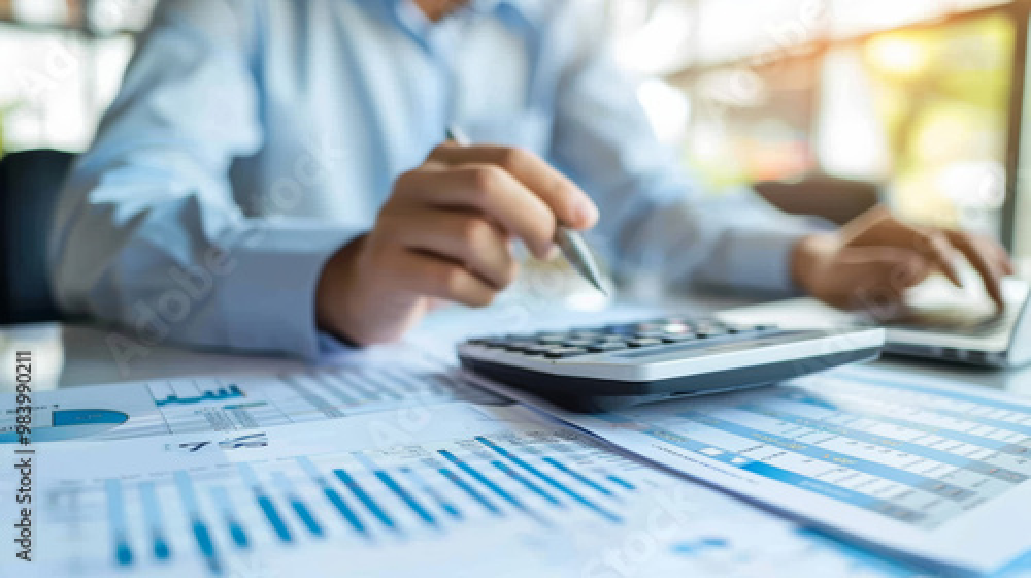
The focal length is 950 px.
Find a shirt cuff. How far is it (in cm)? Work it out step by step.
Pixel: (279, 287)
Edge pixels: (256, 349), (300, 223)
Span in the image = sqrt((300 - 256)^2 + (349 - 223)^2) = 133 px
Physical span ≈ 6.8 cm
Distance from the camera = focal length * physical span / span in the image = 950 * 6.8 / 133 = 48.6 cm
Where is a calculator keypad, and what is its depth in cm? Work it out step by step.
Pixel: (619, 337)
Edge pixels: (473, 343), (774, 327)
Span in the image = sqrt((774 - 473)^2 + (343 - 327)^2) = 301 px
Physical span ≈ 13.1 cm
Distance from the camera = focal length * physical span / span in the image = 950 * 13.1 / 301 = 41.3 cm
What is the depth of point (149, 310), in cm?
52.4
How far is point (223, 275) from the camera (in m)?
0.498
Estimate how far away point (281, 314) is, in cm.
47.7
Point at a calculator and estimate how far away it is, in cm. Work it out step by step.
Pixel: (660, 358)
Edge pixels: (467, 366), (883, 341)
Span in the image = sqrt((883 - 467)^2 + (366 - 341)^2) = 417 px
Physical span ≈ 16.6 cm
Distance from the camera = focal length * physical span / span in the image = 950 * 16.6 / 417 = 37.8 cm
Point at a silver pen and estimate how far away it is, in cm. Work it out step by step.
Pixel: (561, 234)
Edge pixels: (450, 124), (607, 294)
Span in the image = sqrt((607 - 450)^2 + (294 - 124)^2) = 231 px
Physical span ≈ 10.6 cm
Distance from the camera = focal length * physical span / span in the image = 950 * 10.6 / 231 = 43.6 cm
